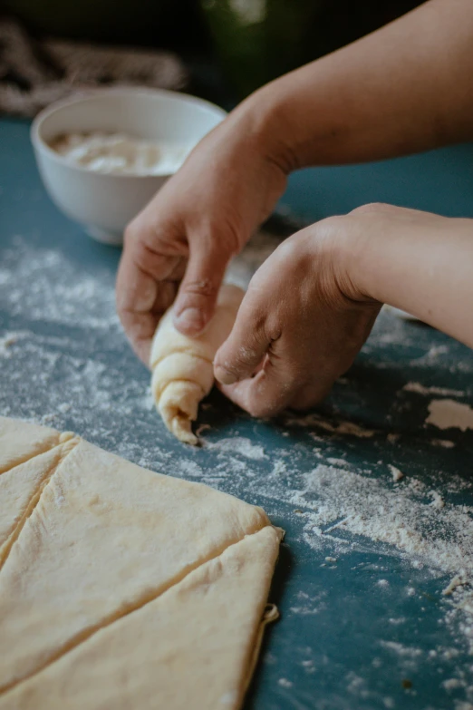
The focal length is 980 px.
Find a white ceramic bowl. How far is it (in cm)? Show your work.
Position in the image: (112, 117)
Edges: (51, 197), (194, 97)
Size in pixels = sqrt((194 - 51)**2 + (197 - 97)**2) = 174 px
Real size ~ 13.0 cm
Depth = focal length * real size / size in pixels = 980 * 13.0 / 174 = 73.2 cm
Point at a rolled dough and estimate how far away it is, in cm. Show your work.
Position in the image: (189, 364)
Edges: (166, 425), (226, 284)
Size in pixels = sqrt((226 - 166)**2 + (425 - 284)**2) = 153 px
Real size ~ 9.1 cm
Depth = focal length * real size / size in pixels = 980 * 9.1 / 153 = 58.3 cm
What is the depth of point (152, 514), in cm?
50.9
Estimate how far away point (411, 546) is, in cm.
51.5
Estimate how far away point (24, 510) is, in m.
0.504
